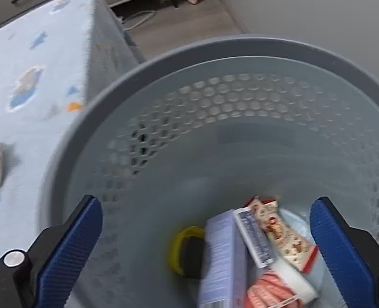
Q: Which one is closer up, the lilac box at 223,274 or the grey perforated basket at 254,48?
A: the grey perforated basket
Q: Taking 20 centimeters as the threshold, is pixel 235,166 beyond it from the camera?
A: yes
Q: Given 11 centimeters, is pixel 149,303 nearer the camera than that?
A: no
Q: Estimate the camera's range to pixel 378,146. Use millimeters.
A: 187 millimeters
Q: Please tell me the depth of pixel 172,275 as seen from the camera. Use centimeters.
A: 33.9 centimeters
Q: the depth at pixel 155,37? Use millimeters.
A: 1221 millimeters
